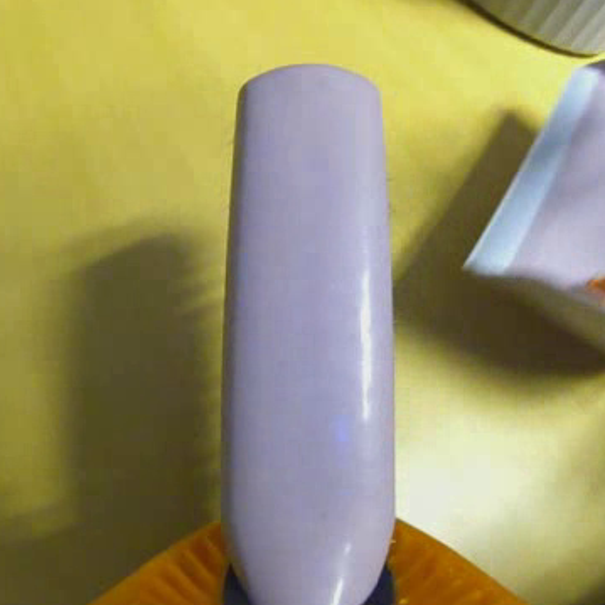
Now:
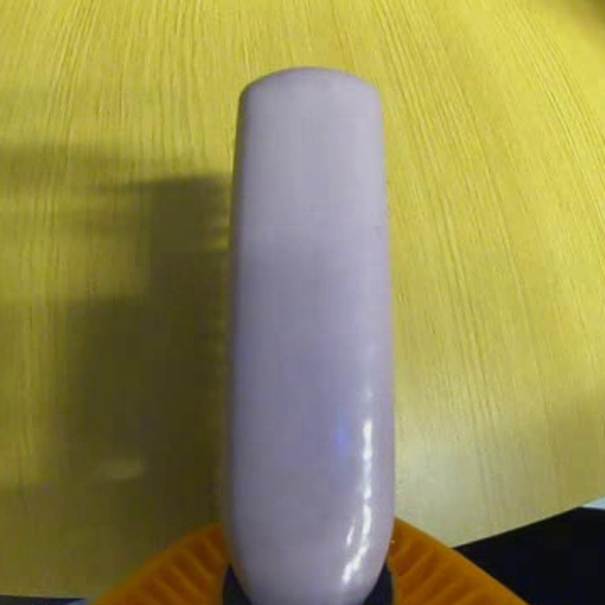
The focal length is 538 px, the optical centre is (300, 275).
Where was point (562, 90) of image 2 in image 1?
[409, 160]
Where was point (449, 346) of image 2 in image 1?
hidden
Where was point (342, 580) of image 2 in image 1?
on the gripper
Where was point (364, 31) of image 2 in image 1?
[134, 193]
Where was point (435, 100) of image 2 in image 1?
hidden
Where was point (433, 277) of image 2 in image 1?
hidden
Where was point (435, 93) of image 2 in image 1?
hidden
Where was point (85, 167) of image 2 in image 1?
out of view
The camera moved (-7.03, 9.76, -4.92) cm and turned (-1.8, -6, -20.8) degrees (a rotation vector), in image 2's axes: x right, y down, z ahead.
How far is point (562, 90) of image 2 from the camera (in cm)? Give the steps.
In image 1: (409, 160)
Lens distortion: too large to triangulate
Estimated depth ≈ 32.5 cm
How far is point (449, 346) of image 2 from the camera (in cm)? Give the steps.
In image 1: hidden, so can't triangulate
Estimated depth ≈ 23.7 cm
